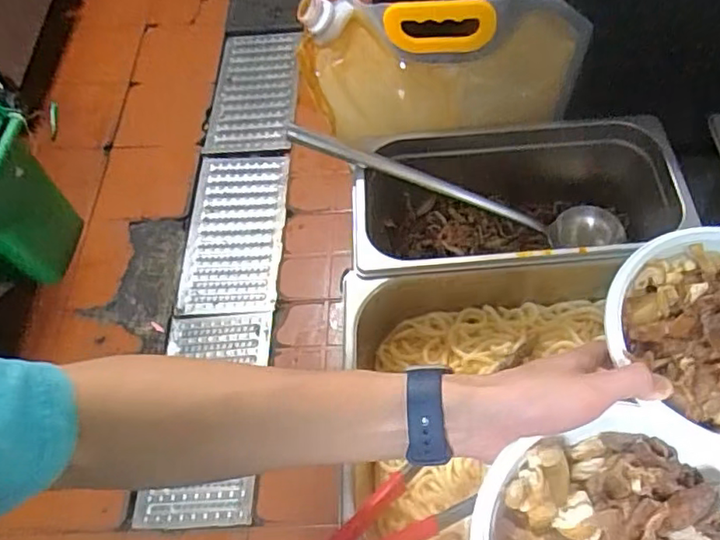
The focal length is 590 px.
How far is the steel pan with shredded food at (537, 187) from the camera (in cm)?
61.5
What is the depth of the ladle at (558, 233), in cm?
61.7
